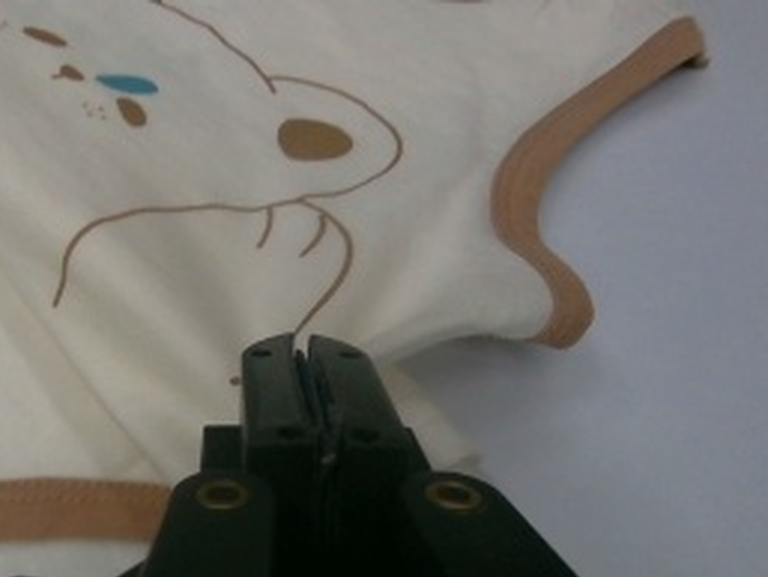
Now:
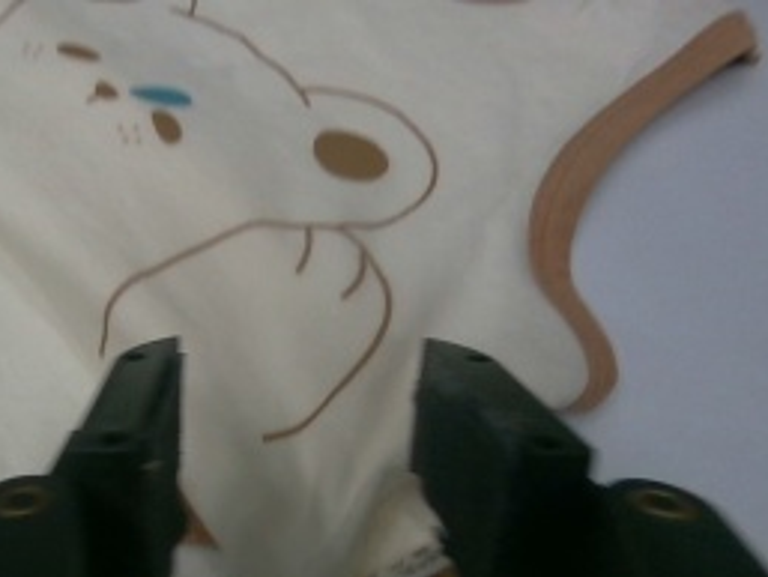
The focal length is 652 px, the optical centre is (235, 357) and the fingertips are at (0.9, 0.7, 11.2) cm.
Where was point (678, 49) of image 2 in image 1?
[630, 52]
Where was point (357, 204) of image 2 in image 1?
[320, 179]
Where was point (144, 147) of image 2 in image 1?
[108, 132]
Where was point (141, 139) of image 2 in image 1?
[107, 119]
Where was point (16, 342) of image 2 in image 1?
out of view
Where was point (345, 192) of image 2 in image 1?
[308, 170]
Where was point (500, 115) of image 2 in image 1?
[463, 99]
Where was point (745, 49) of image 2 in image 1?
[694, 54]
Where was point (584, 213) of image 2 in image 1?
[546, 188]
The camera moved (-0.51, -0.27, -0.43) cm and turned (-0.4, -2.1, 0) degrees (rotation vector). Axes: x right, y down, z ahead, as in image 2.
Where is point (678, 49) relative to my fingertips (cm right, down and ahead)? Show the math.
In image 1: (630, 52)
Lens distortion: small, but the point shifts too little to triangulate reliably
Depth: about 19.3 cm
Right of the camera: about 13.3 cm
Down from the camera: about -9.2 cm
Offset = (right, down, depth) - fingertips = (13.3, -9.2, 19.3) - (0.9, 0.7, 11.2) = (12.4, -9.9, 8.1) cm
Between the fingers? no
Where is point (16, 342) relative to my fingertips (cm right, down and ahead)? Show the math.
In image 1: out of view, so can't triangulate
Depth: about 15.1 cm
Right of the camera = (x - centre x) * depth / focal length = (16 - 235) * 15.1 / 652 = -5.1 cm
Down from the camera = (y - centre y) * depth / focal length = (342 - 357) * 15.1 / 652 = -0.3 cm
Offset = (right, down, depth) - fingertips = (-5.1, -0.3, 15.1) - (0.9, 0.7, 11.2) = (-6.0, -1.0, 3.9) cm
Between the fingers? no
